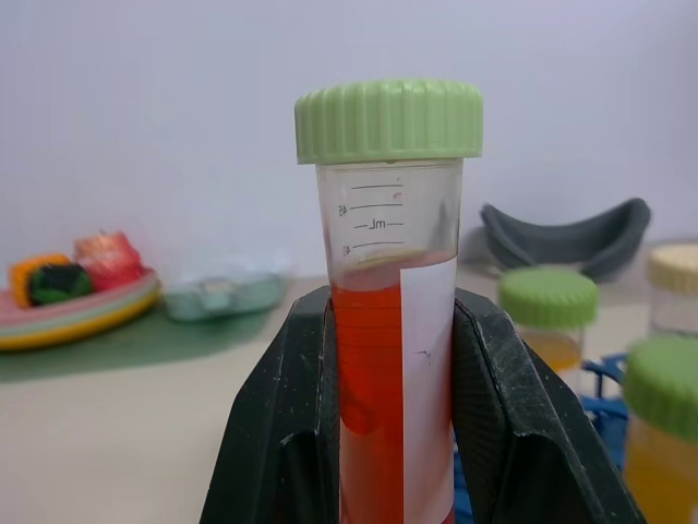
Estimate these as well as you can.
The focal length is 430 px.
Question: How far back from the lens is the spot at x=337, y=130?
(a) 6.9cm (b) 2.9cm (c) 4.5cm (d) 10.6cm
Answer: (a) 6.9cm

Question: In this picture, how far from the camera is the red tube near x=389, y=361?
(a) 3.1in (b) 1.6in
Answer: (a) 3.1in

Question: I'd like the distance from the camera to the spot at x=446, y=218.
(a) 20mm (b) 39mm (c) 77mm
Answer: (c) 77mm

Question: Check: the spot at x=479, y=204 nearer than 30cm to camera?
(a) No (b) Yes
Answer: (a) No

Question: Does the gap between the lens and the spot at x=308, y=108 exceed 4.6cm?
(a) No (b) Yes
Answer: (b) Yes

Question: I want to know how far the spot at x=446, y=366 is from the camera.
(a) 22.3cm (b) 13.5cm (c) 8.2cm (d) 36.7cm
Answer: (c) 8.2cm

